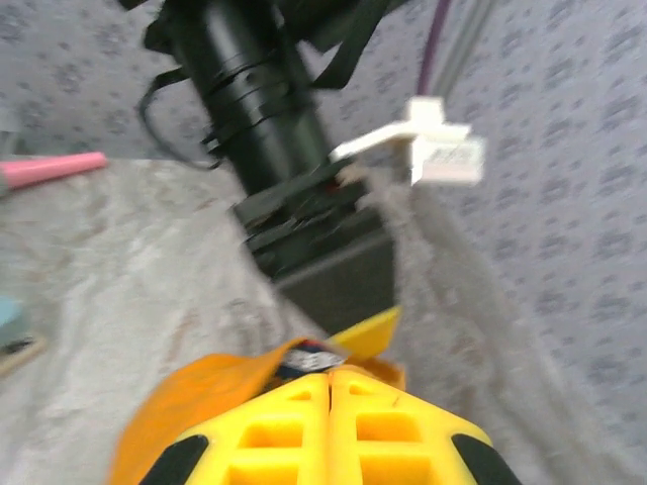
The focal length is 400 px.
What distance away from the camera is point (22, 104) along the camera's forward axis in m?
0.575

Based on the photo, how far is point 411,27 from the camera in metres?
0.686

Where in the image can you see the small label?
(308, 356)

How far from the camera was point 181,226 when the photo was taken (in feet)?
1.823

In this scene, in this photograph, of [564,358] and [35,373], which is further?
[564,358]

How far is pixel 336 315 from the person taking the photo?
6.92 inches

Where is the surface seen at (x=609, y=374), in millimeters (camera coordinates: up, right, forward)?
(-180, 389, 534)

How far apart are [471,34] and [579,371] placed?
23.28 inches

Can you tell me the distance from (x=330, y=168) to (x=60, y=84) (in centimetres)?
59.0

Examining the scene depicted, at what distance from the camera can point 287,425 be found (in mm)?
72

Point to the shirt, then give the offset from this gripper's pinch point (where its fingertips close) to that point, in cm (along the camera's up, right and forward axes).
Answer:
(202, 394), offset (-9.9, -10.9, 25.5)

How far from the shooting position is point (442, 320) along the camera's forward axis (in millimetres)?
564

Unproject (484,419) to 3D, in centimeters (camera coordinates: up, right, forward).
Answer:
(-21.1, 19.1, 46.7)

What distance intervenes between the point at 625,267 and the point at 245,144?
54.5cm

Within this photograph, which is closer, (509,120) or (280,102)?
(280,102)

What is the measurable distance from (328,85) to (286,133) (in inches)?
1.37

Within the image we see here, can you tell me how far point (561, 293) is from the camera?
1.944ft

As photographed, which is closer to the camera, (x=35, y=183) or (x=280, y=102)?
(x=280, y=102)

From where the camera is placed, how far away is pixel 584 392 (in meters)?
0.541
